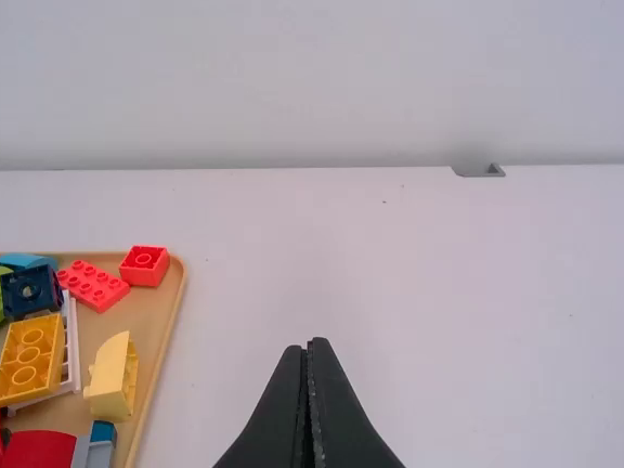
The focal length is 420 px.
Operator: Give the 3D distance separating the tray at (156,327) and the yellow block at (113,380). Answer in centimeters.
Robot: 7.3 centimeters
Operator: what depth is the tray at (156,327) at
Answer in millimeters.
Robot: 332 millimeters
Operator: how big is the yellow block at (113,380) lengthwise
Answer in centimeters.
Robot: 5.2 centimeters
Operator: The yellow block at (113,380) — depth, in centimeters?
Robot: 26.0 centimeters
